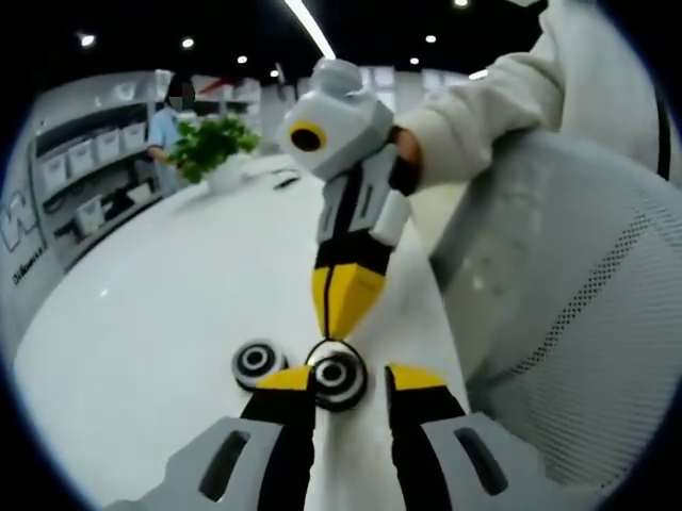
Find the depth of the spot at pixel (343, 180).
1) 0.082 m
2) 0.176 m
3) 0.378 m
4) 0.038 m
2)

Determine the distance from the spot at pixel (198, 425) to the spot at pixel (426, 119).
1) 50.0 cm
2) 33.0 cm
2)

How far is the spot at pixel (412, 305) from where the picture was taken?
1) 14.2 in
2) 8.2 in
2)

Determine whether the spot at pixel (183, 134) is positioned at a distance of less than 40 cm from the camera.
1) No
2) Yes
1)

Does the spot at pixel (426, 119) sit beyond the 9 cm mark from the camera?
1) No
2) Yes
2)

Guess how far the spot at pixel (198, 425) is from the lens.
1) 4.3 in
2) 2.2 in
1)

